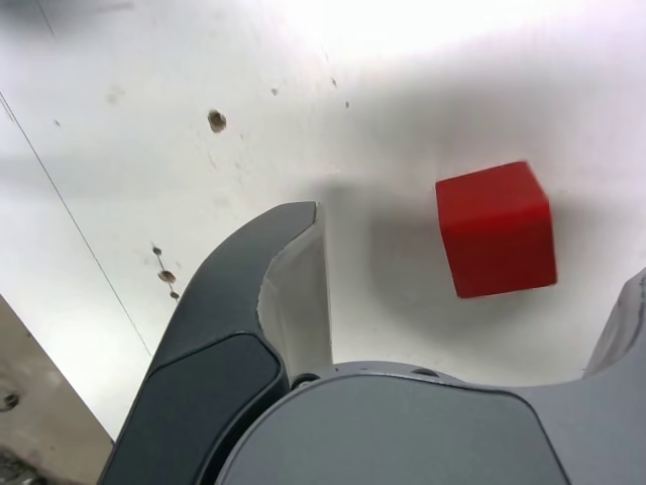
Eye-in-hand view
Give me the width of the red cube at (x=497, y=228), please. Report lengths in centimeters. Something like 4.0 cm.
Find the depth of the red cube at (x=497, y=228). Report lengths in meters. Somewhere near 0.152 m.
